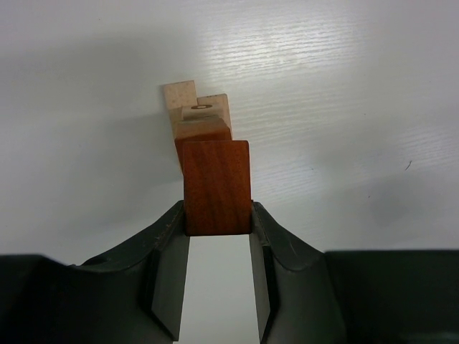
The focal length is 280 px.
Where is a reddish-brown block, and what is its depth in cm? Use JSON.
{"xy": [216, 165], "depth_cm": 12.8}
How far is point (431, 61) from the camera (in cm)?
25.4
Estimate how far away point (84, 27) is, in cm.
20.8
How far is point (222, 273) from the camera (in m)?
0.307
